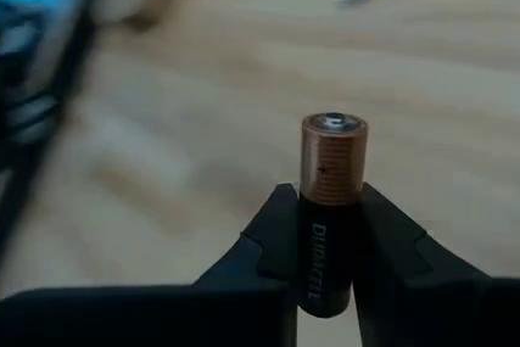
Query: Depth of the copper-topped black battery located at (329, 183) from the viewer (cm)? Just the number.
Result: 8.2
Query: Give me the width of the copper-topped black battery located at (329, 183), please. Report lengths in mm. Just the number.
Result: 12
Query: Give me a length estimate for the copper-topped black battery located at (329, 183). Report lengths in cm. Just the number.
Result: 4.4
